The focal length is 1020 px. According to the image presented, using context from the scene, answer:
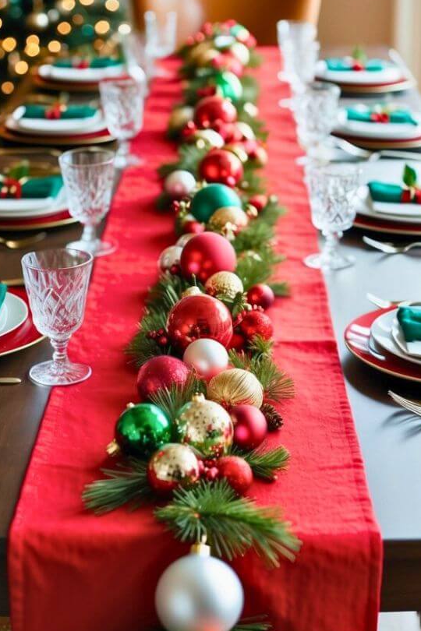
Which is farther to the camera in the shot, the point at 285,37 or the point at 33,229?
the point at 285,37

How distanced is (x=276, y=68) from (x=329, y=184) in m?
1.47

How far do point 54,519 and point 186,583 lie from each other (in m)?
0.15

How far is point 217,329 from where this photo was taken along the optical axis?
1.14m

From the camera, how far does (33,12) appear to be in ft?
13.4

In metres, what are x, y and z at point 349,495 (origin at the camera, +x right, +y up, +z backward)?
(0.13, -0.16, -0.93)

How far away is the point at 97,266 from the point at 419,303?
0.49m

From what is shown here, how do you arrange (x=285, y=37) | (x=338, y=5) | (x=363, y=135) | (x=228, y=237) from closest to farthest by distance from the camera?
(x=228, y=237)
(x=363, y=135)
(x=285, y=37)
(x=338, y=5)

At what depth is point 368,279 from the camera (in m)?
1.44

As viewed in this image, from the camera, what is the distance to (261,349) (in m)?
1.18

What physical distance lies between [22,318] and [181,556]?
0.50 metres

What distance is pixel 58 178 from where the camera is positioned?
1784 millimetres

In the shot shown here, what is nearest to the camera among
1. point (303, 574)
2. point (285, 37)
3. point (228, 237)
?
point (303, 574)

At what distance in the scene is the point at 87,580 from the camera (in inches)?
35.1

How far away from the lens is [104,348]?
125 centimetres

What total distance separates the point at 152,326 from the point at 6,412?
206 mm

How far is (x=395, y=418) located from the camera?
1.08m

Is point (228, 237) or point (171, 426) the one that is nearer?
point (171, 426)

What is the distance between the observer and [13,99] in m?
2.51

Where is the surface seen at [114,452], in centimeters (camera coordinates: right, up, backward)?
(-9, -13, -97)

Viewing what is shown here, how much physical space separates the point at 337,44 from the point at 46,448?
3952mm

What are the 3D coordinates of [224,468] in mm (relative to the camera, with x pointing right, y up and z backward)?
(13, -137, -914)

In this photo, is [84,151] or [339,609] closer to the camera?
[339,609]
